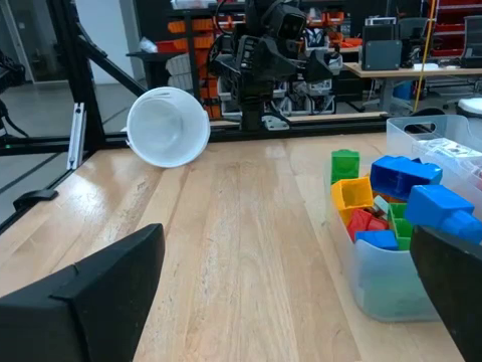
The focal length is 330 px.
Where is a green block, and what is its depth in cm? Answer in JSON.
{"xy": [345, 159], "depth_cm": 39.8}
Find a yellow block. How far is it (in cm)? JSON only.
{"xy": [352, 197], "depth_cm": 37.9}
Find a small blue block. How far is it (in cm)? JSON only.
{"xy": [380, 237], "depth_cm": 28.9}
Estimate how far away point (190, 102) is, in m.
0.628
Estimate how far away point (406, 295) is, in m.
0.263
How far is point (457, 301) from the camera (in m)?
0.085
